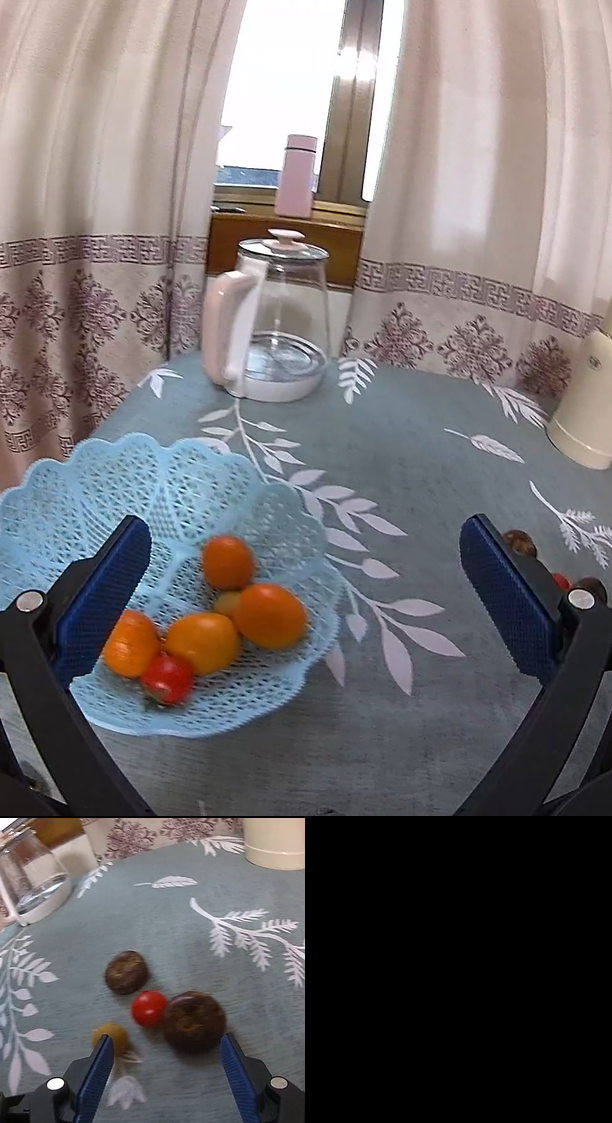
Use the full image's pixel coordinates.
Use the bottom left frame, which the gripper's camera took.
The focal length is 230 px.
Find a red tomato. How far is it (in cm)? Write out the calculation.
Pixel: (148, 1008)
Opposite edges: (141, 1026), (153, 989)
Apparent span = sqrt((153 - 141)^2 + (1026 - 989)^2) = 39 px
Actual span: about 2.9 cm
Distance = focal length * actual span / apparent span = 230 * 2.9 / 39 = 17.1 cm
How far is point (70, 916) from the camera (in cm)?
36.5
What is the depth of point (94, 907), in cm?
35.3
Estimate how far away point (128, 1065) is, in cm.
16.1
